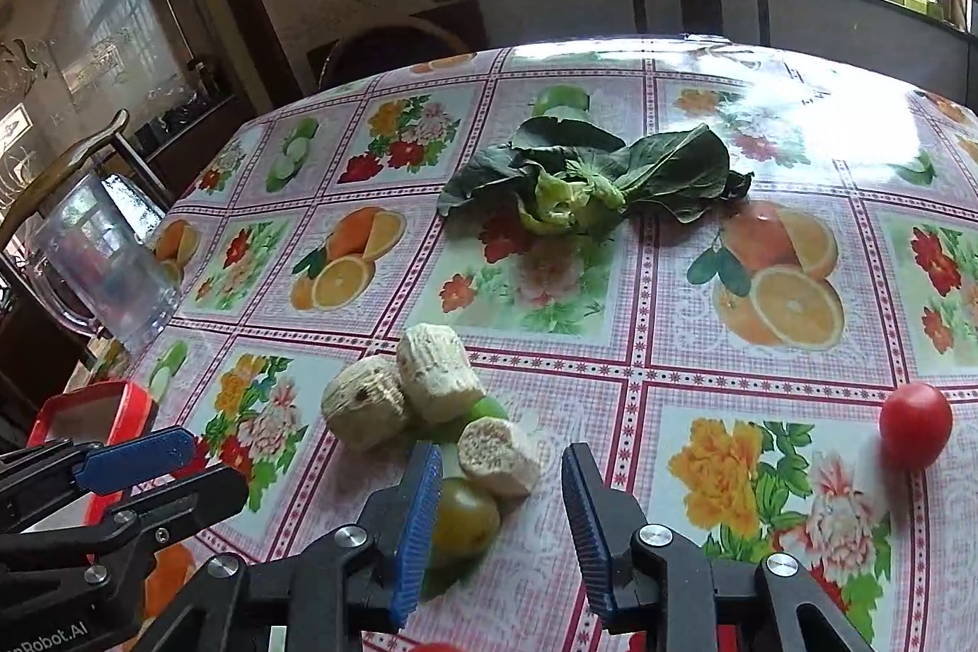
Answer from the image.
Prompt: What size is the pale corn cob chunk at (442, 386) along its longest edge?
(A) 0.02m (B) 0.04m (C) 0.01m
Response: B

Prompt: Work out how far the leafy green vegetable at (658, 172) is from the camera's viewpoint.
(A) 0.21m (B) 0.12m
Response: A

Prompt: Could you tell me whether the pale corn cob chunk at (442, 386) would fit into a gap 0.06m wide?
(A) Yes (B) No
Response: A

